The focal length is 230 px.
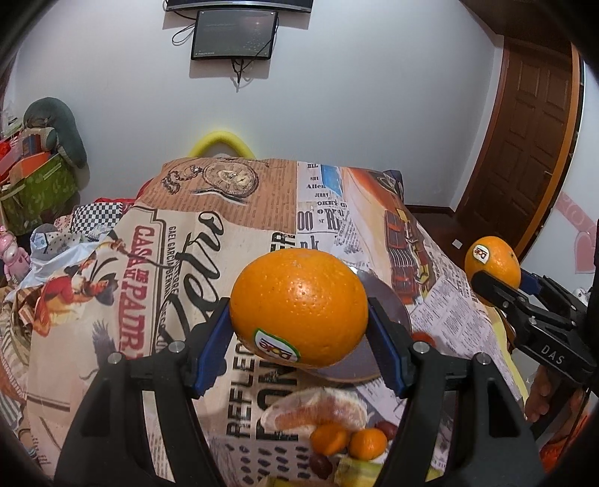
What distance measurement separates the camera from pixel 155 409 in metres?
0.143

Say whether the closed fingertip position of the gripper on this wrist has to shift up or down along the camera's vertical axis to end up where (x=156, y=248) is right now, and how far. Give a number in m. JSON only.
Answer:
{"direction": "up", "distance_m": 0.023}

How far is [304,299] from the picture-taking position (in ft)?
0.284

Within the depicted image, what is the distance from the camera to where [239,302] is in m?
0.094

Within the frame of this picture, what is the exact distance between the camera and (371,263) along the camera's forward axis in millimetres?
372

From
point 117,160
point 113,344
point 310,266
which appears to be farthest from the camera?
point 117,160

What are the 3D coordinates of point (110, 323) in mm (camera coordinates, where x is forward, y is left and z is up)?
(190, 223, -97)

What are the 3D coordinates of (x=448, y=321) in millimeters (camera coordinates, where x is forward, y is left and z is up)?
(295, -235, -127)

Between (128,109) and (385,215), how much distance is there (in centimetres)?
131.7

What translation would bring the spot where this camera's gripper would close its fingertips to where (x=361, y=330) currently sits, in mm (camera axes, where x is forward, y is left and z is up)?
(-37, -27, -4)

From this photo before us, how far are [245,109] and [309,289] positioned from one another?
1.224 metres

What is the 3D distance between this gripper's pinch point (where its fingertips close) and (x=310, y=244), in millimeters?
274

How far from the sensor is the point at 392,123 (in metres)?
1.287

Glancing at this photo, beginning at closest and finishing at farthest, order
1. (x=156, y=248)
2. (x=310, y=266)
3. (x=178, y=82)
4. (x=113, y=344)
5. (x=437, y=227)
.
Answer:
1. (x=310, y=266)
2. (x=113, y=344)
3. (x=156, y=248)
4. (x=178, y=82)
5. (x=437, y=227)

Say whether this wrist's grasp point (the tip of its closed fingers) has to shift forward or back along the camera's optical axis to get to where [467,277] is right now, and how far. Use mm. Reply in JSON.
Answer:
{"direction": "forward", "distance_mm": 22}

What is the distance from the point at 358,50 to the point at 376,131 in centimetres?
54.6

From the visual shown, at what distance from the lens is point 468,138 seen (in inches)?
58.61

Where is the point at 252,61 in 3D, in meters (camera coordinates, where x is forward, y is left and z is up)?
(0.884, 0.238, 0.903)

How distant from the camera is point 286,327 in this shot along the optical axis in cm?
8.5

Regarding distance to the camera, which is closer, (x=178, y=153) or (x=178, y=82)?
(x=178, y=82)

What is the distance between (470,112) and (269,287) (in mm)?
2204

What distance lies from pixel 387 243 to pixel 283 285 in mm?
378

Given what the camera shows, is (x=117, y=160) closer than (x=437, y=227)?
Yes

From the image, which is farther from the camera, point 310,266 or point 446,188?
point 446,188

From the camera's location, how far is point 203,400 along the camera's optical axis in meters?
0.177

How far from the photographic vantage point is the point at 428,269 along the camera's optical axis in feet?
1.255

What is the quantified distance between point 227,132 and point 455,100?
5.471ft
